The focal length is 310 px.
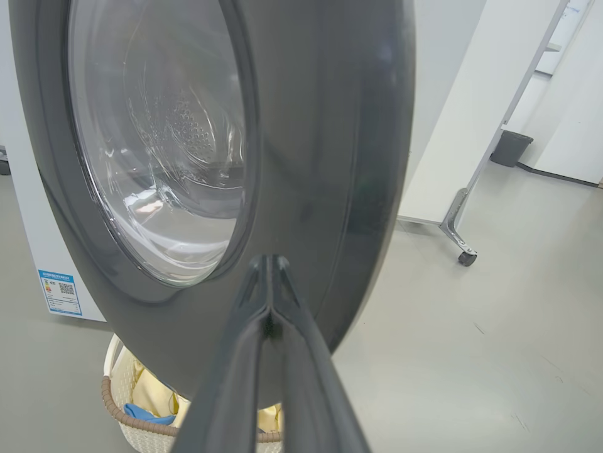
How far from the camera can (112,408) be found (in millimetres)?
351

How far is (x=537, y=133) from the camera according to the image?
2967mm

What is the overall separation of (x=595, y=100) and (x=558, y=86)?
30.9 centimetres

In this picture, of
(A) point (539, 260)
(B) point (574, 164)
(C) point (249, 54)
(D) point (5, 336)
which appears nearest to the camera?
(C) point (249, 54)

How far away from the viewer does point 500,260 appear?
4.248ft

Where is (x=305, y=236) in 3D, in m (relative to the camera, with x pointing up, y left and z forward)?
(-0.005, -0.002, 0.137)

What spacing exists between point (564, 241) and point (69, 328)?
6.778 feet

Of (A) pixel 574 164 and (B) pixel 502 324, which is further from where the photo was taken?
(A) pixel 574 164

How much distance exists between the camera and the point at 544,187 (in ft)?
8.591

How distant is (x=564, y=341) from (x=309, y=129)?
3.809ft

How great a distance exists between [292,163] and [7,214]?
1.102 metres

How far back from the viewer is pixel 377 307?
2.828 ft

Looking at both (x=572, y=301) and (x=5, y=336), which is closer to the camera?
(x=5, y=336)

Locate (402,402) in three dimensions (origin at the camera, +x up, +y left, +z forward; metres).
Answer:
(-0.346, -0.199, 0.632)

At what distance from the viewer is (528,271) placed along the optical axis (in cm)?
126.4

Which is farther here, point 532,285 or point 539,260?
point 539,260

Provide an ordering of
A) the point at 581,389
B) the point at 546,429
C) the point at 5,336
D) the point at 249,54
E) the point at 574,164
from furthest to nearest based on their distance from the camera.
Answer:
the point at 574,164, the point at 581,389, the point at 546,429, the point at 5,336, the point at 249,54

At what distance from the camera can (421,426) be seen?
1.960 feet

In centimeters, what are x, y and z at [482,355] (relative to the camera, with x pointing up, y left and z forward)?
(-31.9, -44.4, 80.6)

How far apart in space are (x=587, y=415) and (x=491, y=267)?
0.582 metres

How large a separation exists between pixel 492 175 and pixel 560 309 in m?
1.801

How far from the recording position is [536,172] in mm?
3029

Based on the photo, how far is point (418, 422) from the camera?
1.976 ft
